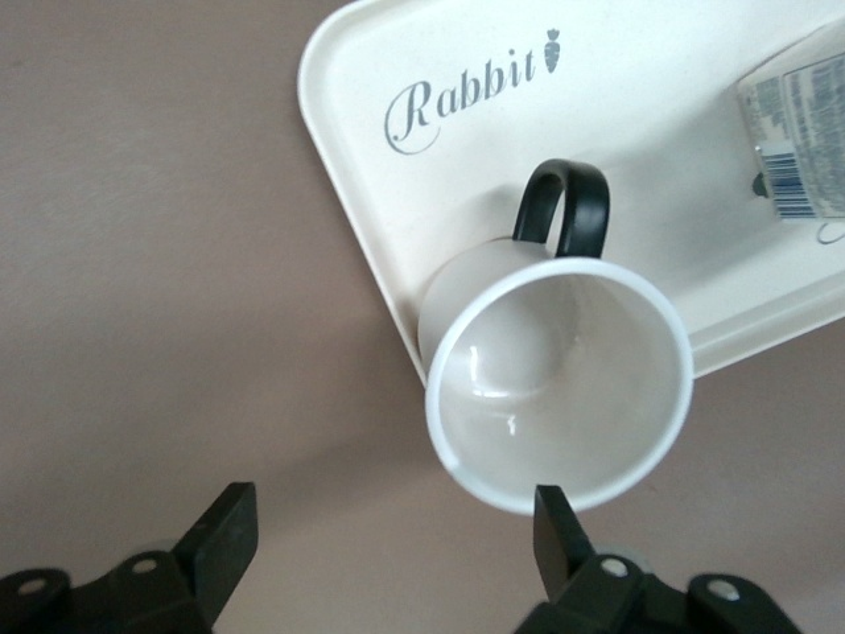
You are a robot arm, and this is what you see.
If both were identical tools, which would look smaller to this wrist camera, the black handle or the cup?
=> The cup
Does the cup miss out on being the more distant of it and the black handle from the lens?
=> No
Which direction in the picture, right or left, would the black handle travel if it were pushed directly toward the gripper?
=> Left
